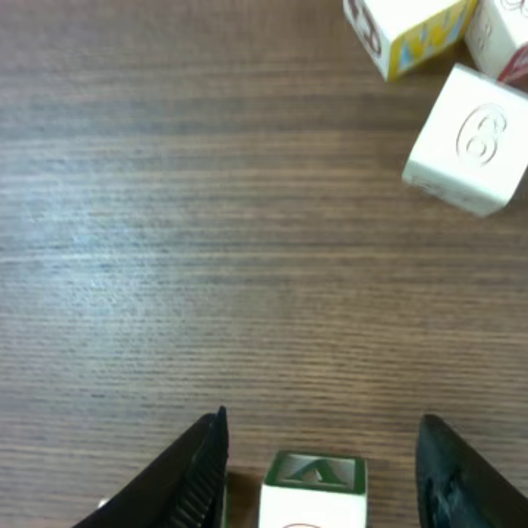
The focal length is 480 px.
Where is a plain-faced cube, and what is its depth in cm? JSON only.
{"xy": [487, 122], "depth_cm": 13.1}
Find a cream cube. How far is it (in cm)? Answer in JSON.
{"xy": [525, 34], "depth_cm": 13.2}
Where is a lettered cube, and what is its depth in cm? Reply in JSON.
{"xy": [405, 28], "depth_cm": 13.7}
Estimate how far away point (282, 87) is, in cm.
17.0
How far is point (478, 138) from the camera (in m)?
0.132
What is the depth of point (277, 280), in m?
0.165
